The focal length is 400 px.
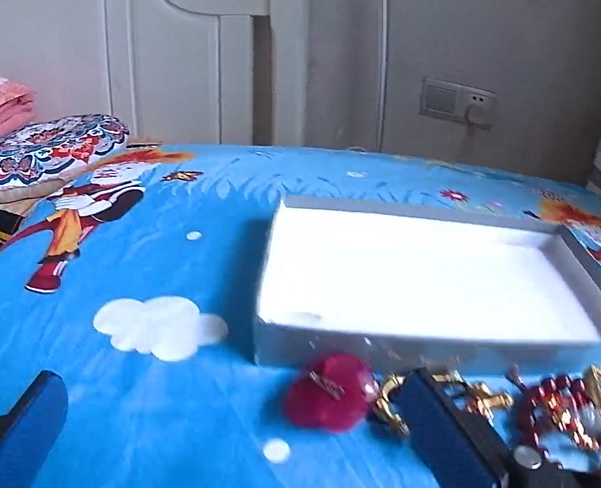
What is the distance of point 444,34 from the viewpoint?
0.764 m

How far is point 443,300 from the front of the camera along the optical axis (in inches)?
11.08

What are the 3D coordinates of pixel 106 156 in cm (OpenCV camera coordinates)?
(-34.9, -16.4, 66.3)

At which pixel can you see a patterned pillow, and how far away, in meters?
(46, 155), 0.597 meters

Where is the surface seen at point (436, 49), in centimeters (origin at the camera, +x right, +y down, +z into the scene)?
(31.3, -42.5, 78.4)

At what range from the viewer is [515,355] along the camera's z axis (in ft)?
0.688

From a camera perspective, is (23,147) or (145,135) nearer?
(23,147)

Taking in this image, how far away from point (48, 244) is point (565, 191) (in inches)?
28.40

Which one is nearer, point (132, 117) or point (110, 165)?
point (110, 165)

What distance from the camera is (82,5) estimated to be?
82.6 cm

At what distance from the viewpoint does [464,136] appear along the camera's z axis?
0.855 m

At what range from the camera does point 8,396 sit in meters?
0.171

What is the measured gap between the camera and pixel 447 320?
0.262 meters

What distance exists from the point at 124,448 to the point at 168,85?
0.915m

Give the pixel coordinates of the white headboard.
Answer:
(131,47)

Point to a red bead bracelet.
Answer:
[563, 412]

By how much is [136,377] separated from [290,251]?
0.158 metres

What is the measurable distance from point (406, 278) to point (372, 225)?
66 millimetres

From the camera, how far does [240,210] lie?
391 mm

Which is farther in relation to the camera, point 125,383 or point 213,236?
point 213,236
